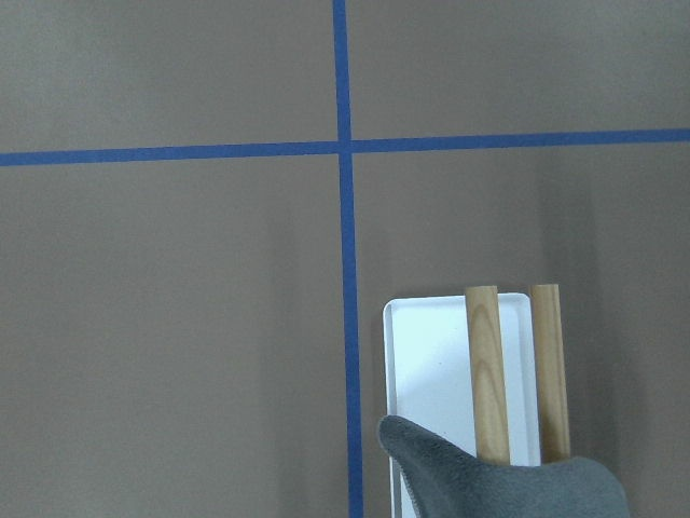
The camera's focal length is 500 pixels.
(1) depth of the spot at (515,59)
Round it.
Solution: Roughly 15 inches
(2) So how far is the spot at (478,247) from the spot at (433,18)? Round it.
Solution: Roughly 7 inches
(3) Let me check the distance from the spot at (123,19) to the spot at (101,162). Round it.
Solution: Roughly 4 inches
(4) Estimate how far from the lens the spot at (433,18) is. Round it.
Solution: Roughly 15 inches
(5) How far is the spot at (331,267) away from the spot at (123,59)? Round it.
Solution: Roughly 9 inches
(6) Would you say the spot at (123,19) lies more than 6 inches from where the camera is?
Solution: Yes
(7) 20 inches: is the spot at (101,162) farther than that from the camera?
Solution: No
